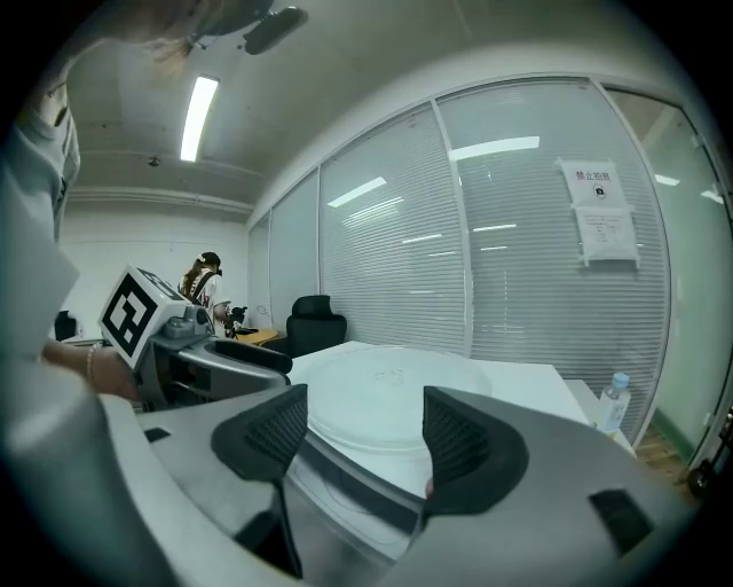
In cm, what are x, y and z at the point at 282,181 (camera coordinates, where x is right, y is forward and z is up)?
(-101.4, 171.0, 141.2)

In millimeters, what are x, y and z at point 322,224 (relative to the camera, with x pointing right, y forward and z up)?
(-363, 1314, 614)

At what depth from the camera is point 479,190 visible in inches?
25.15

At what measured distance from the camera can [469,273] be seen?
70.8 cm

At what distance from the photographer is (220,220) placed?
2220 mm

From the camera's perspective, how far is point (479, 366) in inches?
9.91

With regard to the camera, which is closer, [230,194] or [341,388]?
[341,388]

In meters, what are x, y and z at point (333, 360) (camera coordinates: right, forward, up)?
(-0.065, 0.325, -0.120)

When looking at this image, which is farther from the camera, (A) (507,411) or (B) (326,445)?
(B) (326,445)

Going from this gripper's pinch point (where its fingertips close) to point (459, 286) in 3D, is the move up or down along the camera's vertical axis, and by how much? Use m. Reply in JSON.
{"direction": "up", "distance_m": 0.116}

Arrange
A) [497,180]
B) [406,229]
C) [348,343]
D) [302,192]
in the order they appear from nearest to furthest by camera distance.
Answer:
[348,343] < [497,180] < [406,229] < [302,192]

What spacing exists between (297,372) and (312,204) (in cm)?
152.5

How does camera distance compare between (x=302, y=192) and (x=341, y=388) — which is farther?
(x=302, y=192)

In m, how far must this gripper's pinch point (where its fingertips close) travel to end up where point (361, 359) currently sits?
0.231

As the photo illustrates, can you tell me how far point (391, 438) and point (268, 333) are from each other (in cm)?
202.4

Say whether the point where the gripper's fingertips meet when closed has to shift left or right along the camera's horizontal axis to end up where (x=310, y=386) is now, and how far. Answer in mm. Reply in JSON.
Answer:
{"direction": "left", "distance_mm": 71}

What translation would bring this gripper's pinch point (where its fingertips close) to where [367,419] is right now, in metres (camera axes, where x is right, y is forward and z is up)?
(0.007, 0.049, -0.068)

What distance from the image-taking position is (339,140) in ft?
3.719

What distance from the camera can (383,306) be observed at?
1.009 m

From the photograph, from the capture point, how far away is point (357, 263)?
1108 millimetres

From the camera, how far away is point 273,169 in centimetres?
189.5

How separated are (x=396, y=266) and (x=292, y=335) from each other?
91.3cm

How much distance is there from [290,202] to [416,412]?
2.073 metres

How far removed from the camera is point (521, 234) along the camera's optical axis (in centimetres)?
55.4

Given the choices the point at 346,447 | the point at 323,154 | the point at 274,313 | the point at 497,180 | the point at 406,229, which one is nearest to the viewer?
the point at 346,447

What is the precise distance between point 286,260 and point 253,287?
3.922ft

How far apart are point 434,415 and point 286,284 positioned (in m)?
1.860
